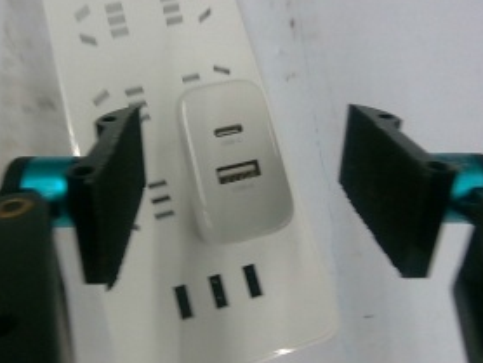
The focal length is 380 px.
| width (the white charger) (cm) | 3.8 |
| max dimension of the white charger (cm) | 6.7 |
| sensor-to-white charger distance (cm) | 15.6 |
